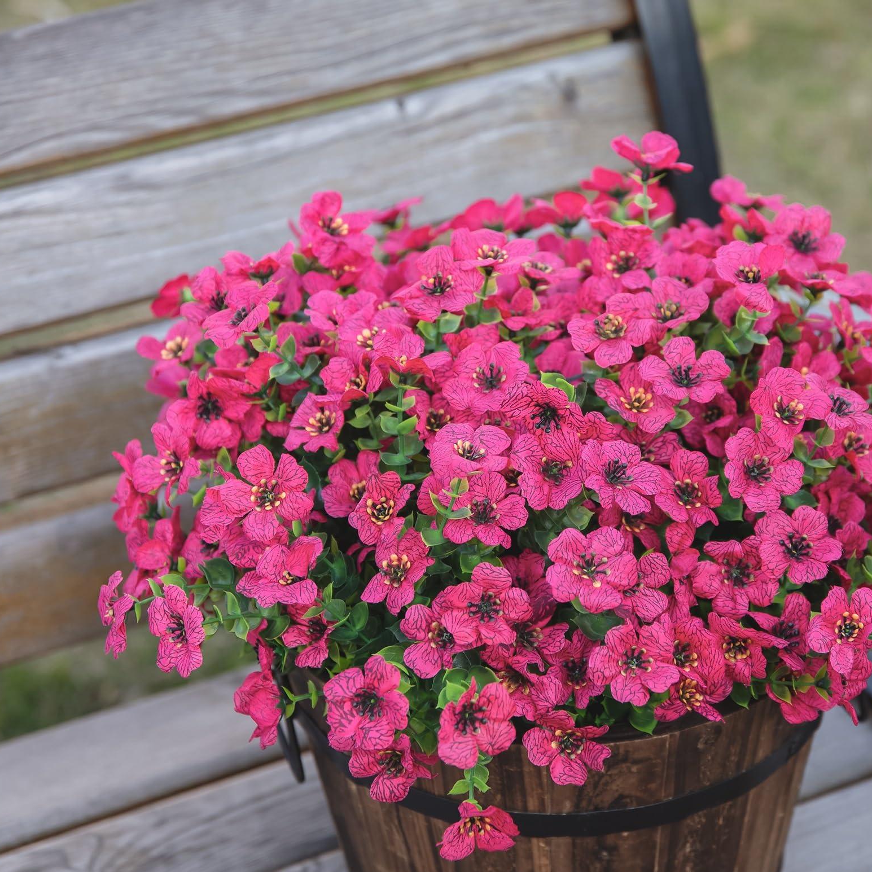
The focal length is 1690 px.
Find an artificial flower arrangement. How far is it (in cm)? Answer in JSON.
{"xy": [539, 478], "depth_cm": 69.2}
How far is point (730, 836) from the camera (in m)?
0.792
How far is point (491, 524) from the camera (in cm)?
68.7
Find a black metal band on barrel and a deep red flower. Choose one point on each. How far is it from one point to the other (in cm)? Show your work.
Black metal band on barrel: at (599, 815), depth ≈ 74.8 cm
Deep red flower: at (266, 493), depth ≈ 70.3 cm
Gap across the image ≈ 19.9 cm
Depth gap = 74.8 − 70.3 = 4.5 cm
Total distance = √(gap across the image² + depth gap²) = √(19.9² + 4.5²) = 20.4 cm
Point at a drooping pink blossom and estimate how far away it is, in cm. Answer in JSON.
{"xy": [365, 706], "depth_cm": 68.4}
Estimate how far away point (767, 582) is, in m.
0.707
